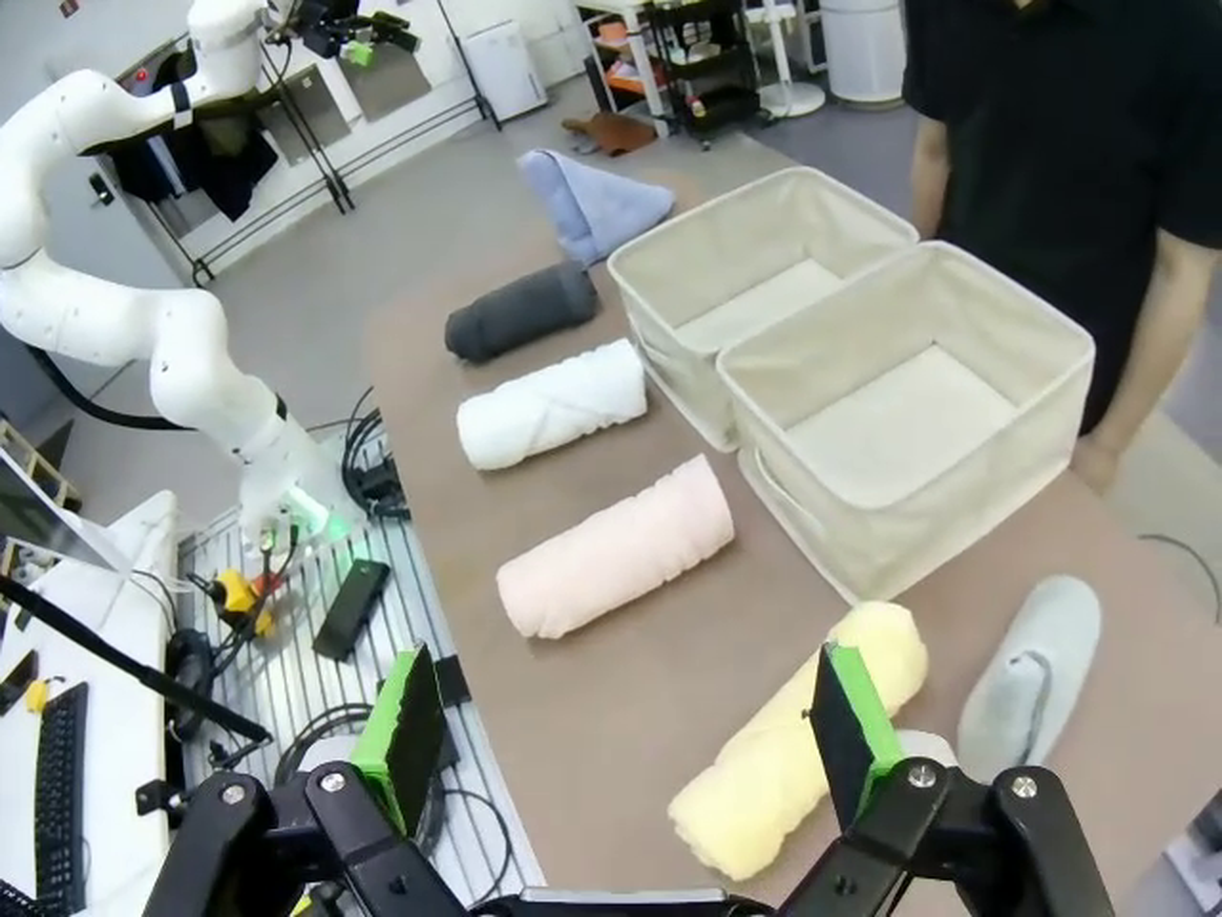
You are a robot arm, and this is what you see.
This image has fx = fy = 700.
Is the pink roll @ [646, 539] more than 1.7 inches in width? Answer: yes
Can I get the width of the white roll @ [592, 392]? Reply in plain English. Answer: About 3.3 inches.
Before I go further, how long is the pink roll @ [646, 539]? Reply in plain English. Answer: I'd guess 8.3 inches.
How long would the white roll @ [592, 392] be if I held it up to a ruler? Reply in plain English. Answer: I'd put the white roll @ [592, 392] at 8.3 inches.
